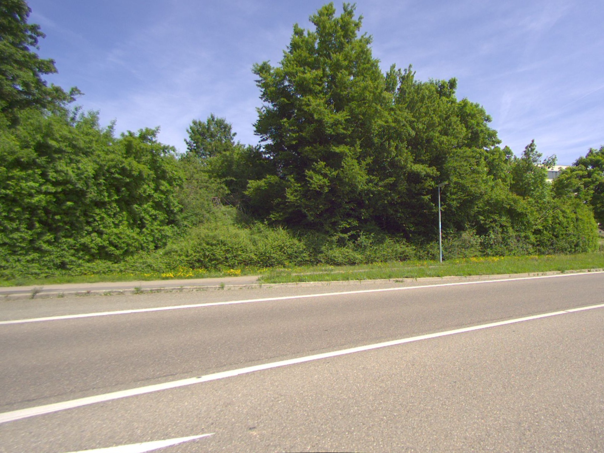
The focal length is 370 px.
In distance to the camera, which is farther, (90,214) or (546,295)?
(90,214)

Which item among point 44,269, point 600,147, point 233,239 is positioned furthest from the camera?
point 600,147

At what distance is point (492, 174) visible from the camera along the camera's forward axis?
2769 cm

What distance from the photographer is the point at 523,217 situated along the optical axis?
83.1 ft

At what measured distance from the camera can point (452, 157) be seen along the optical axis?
19640 mm

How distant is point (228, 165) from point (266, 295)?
13344mm

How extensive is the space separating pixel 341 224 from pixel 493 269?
716 centimetres

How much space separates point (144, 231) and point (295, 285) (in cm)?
673

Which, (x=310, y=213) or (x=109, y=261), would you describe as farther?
(x=310, y=213)

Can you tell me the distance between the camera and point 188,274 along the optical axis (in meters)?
12.9

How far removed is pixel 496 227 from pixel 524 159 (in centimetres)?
825

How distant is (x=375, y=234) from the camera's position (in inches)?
769

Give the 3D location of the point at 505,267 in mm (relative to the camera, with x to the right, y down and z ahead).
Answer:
(7657, 1486, 13512)

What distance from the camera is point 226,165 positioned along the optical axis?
817 inches

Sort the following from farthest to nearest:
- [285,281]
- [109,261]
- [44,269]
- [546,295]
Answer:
[109,261] → [44,269] → [285,281] → [546,295]

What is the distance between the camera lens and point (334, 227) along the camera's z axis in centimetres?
1819

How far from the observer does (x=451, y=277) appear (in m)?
12.0

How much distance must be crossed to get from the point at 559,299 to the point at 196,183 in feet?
50.3

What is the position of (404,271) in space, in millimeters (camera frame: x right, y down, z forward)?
(3362, 1411, 11929)

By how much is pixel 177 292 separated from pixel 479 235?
2055cm

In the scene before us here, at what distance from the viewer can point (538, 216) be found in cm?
2688

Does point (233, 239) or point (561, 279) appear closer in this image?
point (561, 279)

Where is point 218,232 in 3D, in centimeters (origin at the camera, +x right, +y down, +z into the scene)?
(-326, 23, 1480)
